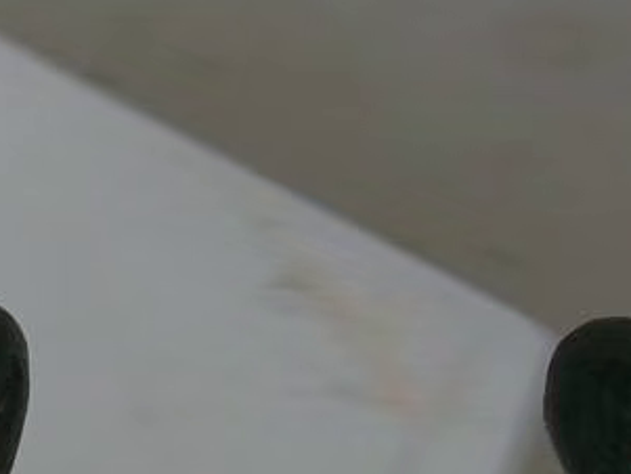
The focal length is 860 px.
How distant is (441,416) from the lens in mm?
332

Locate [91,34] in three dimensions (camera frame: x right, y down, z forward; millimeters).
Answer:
(-217, -195, 822)

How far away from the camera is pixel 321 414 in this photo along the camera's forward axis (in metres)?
0.30

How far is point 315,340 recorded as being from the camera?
0.35 metres

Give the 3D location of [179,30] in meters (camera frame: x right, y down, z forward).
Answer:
(-0.130, -0.195, 0.815)

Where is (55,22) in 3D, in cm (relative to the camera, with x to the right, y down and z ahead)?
(-25.4, -20.9, 82.5)

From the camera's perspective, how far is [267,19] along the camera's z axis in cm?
81.1

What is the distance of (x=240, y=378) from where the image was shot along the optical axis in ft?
0.98

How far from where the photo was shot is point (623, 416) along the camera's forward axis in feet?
0.30

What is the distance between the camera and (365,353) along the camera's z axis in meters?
0.35

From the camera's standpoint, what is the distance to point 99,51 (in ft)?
2.71

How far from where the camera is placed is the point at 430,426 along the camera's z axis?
32.3cm

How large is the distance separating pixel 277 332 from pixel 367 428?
2.31 inches
